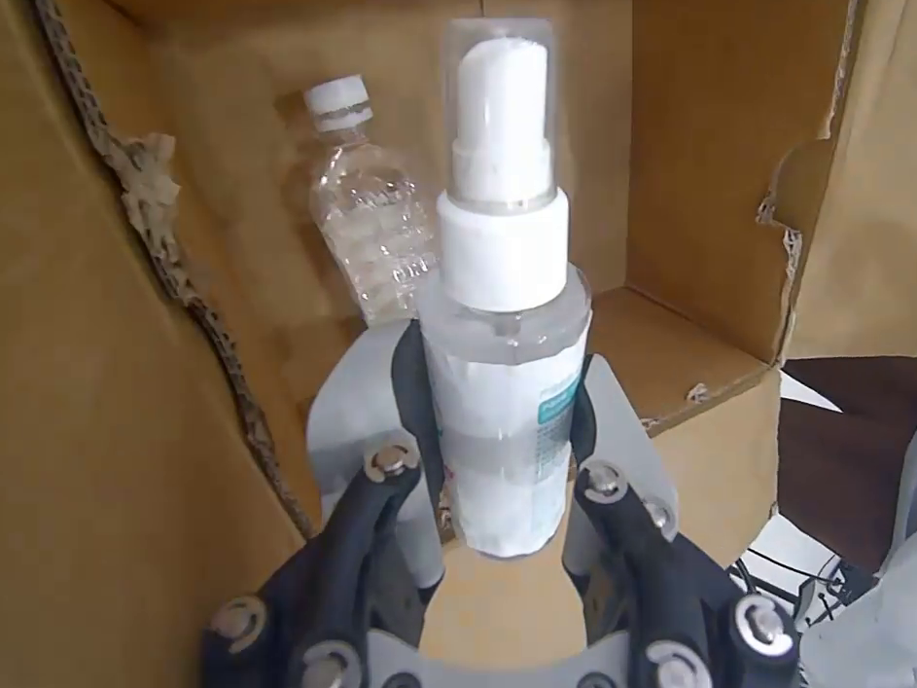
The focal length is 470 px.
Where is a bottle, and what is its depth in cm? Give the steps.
Pixel: (368, 210)
Opposite edges: (317, 224), (410, 178)
Size in the image = √((410 - 317)² + (224 - 178)²) = 104 px
Actual size ≈ 5.8 cm
Distance = focal length × actual size / size in the image = 470 × 5.8 / 104 = 26.2 cm
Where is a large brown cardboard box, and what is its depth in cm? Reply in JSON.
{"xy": [129, 313], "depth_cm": 10.4}
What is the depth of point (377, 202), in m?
0.26
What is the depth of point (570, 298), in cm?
10.0
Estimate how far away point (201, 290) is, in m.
0.15
